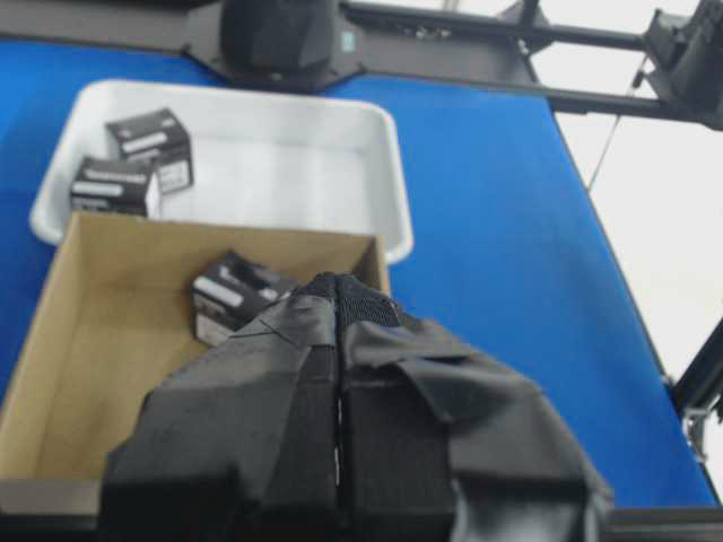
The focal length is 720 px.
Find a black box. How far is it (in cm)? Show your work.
Pixel: (106, 185)
Edges: (72, 182), (158, 192)
Apparent span = sqrt((158 - 72)**2 + (192 - 182)**2) = 87 px
True span ~ 6.7 cm
Distance = focal length * true span / apparent span = 720 * 6.7 / 87 = 55.4 cm
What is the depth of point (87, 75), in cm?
75.9
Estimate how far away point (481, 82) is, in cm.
85.9
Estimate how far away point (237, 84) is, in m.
0.758
